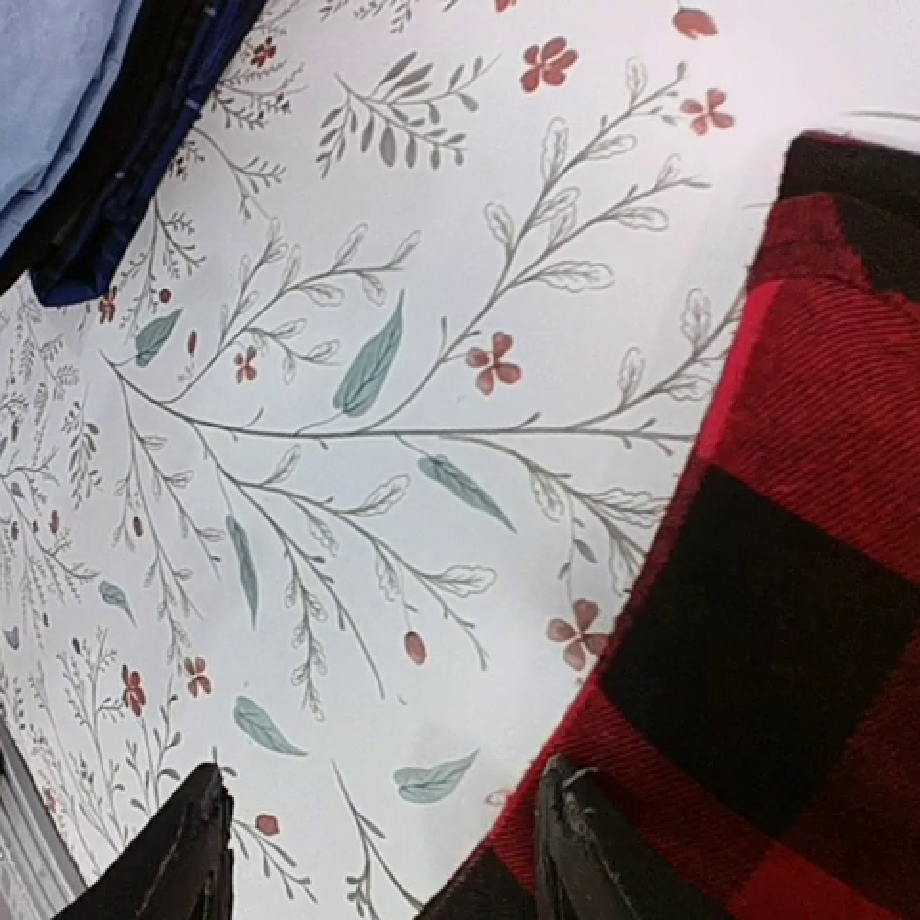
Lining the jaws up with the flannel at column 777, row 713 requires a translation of 2 in right and 1 in up.
